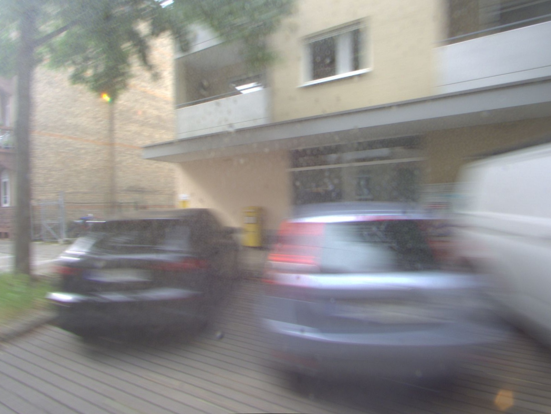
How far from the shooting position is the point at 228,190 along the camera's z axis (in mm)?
11404

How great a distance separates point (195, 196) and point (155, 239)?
28.2 feet

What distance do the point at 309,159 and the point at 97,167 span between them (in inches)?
516

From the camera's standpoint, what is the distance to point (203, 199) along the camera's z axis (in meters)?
12.0

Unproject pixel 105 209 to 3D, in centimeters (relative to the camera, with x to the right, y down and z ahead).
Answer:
(-982, 15, 1933)

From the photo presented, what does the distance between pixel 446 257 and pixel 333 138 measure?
667cm

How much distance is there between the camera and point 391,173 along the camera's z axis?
348 inches

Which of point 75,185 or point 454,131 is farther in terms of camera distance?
point 75,185

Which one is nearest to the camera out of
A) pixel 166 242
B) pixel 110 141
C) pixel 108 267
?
pixel 108 267

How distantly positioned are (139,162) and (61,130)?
4.61 m

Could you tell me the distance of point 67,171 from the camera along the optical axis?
57.6 ft

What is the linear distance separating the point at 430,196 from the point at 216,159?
689cm

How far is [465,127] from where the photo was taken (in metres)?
7.91

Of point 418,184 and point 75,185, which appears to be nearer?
point 418,184

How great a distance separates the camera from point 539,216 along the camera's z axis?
3.08 meters

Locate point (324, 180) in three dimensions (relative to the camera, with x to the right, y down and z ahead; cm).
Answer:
(141, -73, 976)

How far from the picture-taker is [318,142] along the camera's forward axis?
927 cm

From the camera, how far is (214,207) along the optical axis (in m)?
11.7

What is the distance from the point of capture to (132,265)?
129 inches

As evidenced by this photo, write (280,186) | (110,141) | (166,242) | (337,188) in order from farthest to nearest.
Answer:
(110,141) → (280,186) → (337,188) → (166,242)

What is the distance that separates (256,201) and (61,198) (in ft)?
30.7

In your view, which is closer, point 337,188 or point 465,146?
point 465,146

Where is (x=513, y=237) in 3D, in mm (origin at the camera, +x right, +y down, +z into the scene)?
(2388, 297, 3429)
